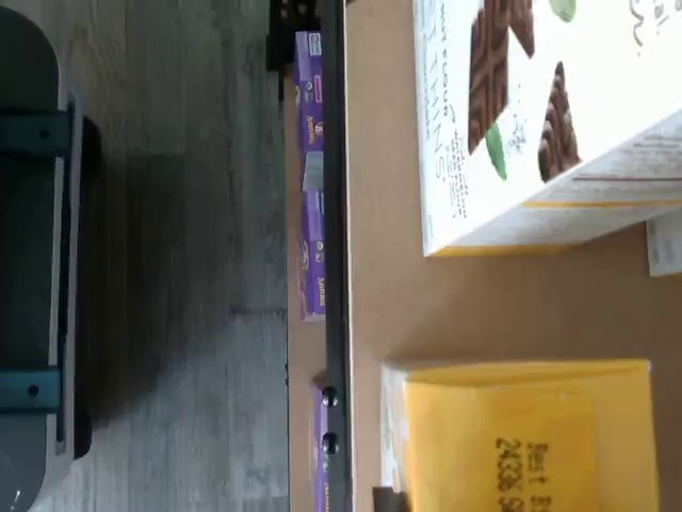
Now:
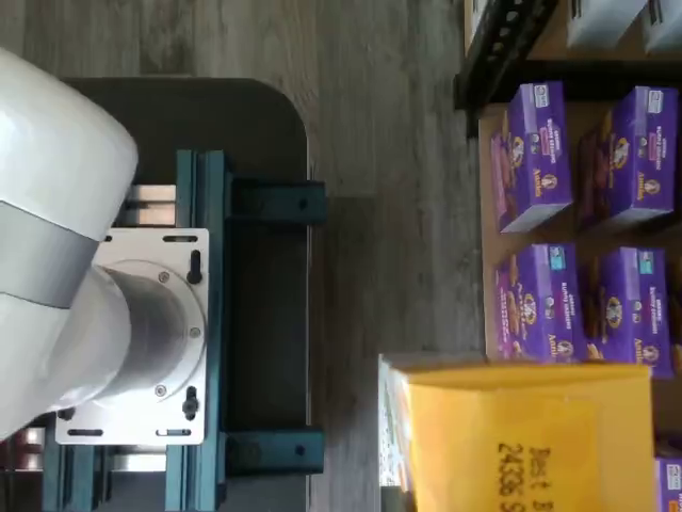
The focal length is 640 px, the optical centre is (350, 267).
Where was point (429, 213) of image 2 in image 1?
[241, 174]
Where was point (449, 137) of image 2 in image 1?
[261, 98]
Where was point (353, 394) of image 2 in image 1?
[156, 356]
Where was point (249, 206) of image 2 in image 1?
out of view
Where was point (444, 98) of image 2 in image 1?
[257, 59]
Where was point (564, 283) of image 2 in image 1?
hidden
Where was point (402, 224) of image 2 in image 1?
[212, 184]
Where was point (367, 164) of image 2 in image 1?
[176, 122]
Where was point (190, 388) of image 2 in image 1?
out of view
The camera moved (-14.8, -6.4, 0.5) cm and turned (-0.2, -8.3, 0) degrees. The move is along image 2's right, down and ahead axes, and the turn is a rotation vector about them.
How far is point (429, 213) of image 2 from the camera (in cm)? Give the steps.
In image 1: (241, 174)
Lens distortion: small
With the camera's turn undone = (241, 174) rotated by (0.2, 8.3, 0) degrees = (335, 173)
Disparity in x = 335 - 429 = -94 px
Pixels from centre = 335 - 350 = -15 px
Depth = (focal length * move right - pixels from centre * move ahead) / disparity = (640 * (-14.8) - (-15) * 0.5) / (-94) = (-9472 - (-7.5)) / (-94) = -9464.5 / (-94) = 100.7 cm
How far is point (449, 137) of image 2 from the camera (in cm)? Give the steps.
In image 1: (261, 98)
Lens distortion: small
With the camera's turn undone = (261, 98) rotated by (0.2, 8.3, 0) degrees = (354, 97)
Disparity in x = 354 - 449 = -95 px
Pixels from centre = 354 - 350 = 4 px
Depth = (focal length * move right - pixels from centre * move ahead) / disparity = (640 * (-14.8) - 4 * 0.5) / (-95) = (-9472 - 2) / (-95) = -9474 / (-95) = 99.7 cm
